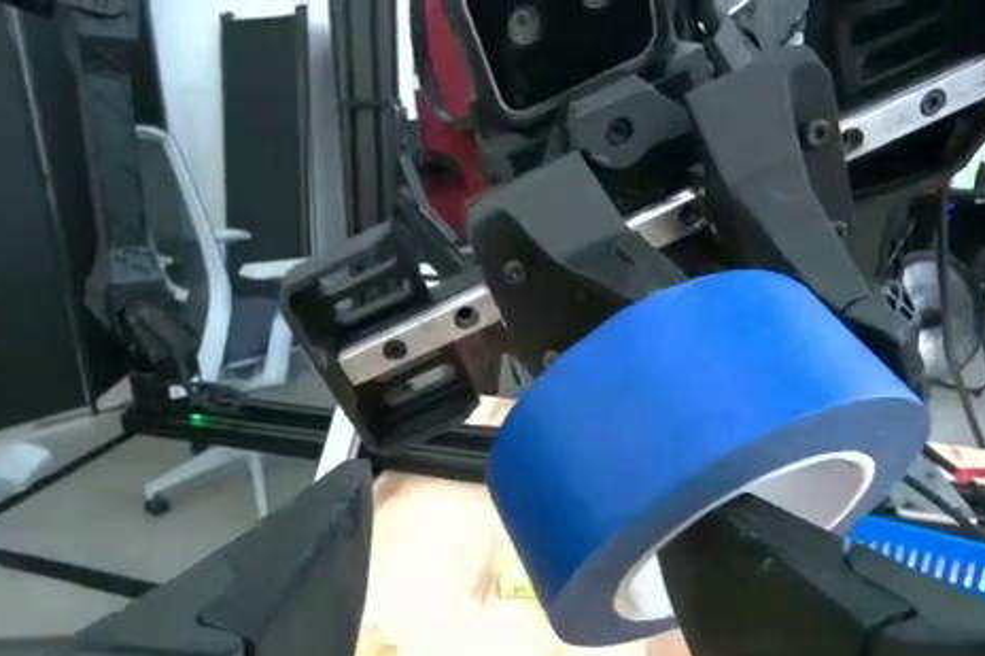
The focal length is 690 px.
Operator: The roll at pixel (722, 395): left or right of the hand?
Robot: Right
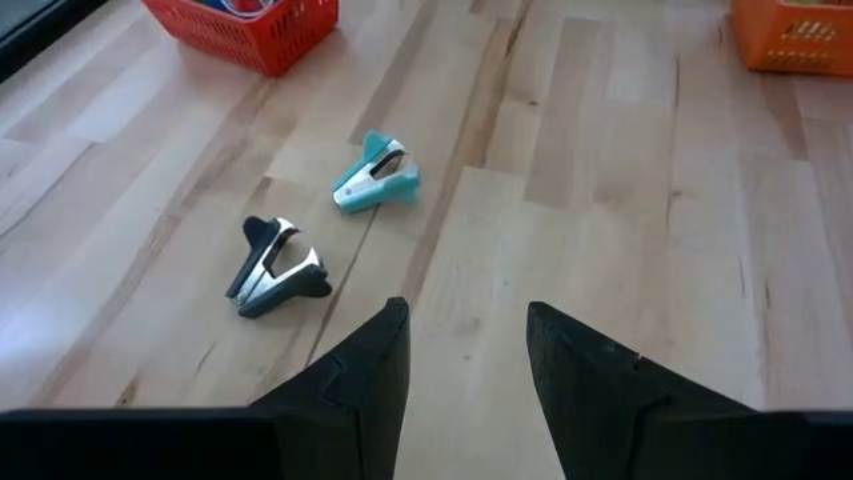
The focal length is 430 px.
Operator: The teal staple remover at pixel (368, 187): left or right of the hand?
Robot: Left
